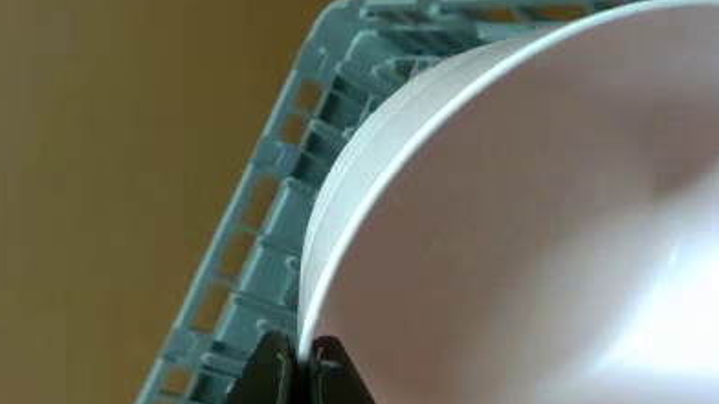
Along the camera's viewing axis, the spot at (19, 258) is 53.8 cm out.
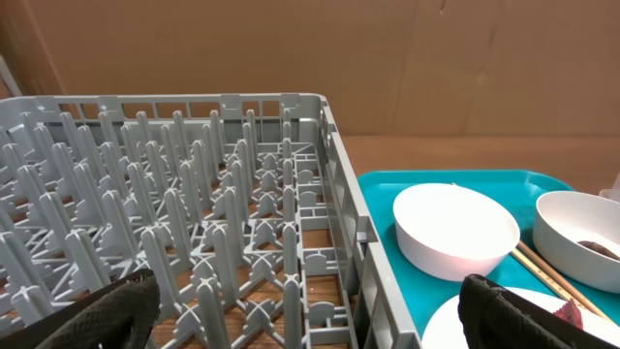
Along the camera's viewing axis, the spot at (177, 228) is 28.8 cm out.
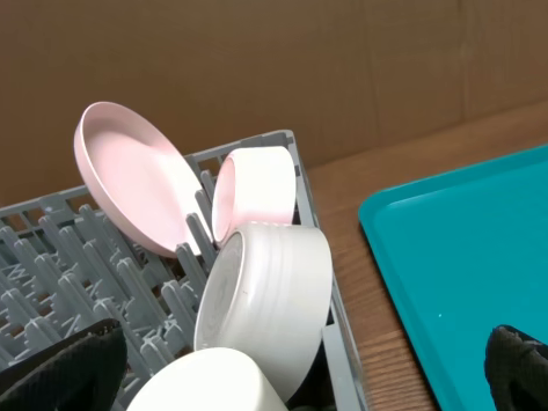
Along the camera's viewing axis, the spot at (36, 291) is 48.1 cm out.
